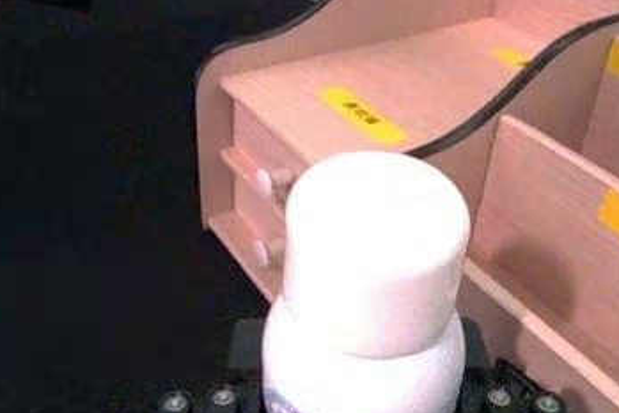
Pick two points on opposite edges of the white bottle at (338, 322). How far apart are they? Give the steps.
True size ≈ 3.9 cm
Endpoints: (267, 320), (462, 328)
Apparent size = √((462 - 267)² + (328 - 320)²) = 195 px
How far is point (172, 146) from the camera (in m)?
0.418
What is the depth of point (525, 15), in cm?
37.8
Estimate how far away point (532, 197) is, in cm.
25.1
